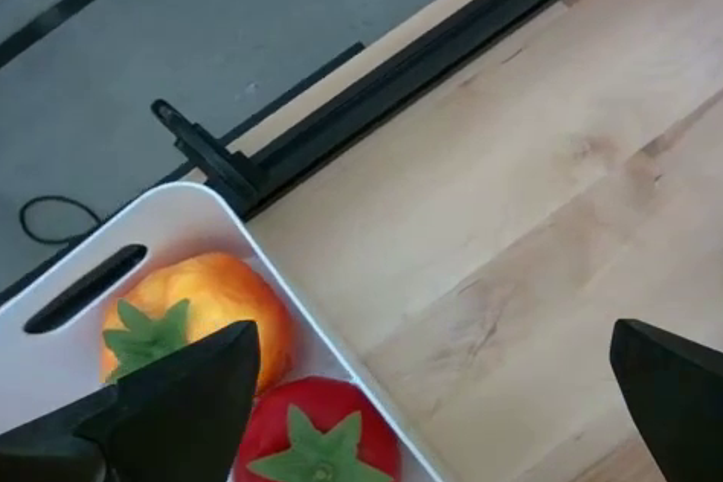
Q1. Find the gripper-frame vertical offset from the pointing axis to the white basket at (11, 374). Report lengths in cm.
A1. down: 5.6

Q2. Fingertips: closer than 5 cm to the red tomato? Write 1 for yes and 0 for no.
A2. 0

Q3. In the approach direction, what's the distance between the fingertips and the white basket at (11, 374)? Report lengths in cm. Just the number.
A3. 7.4

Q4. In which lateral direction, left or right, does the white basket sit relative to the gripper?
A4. left

